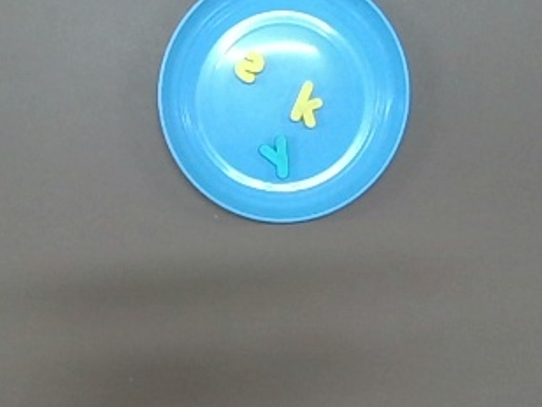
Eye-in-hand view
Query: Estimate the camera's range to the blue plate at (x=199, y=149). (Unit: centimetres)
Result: Around 55.3 cm
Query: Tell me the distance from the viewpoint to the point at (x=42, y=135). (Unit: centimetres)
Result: Around 55.3 cm
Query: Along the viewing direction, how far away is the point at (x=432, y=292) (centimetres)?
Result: Around 59.8 cm
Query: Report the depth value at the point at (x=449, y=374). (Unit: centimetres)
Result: Around 60.8 cm
